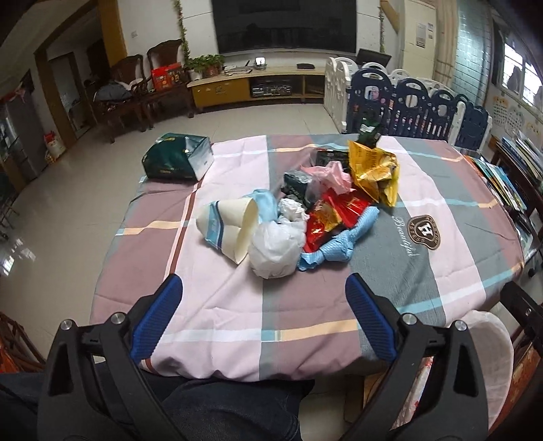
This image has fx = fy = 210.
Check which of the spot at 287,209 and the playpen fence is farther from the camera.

playpen fence

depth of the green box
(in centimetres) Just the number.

41.2

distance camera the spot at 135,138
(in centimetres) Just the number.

198.4

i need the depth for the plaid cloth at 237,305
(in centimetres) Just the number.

25.4

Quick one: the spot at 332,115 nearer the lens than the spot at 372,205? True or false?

false

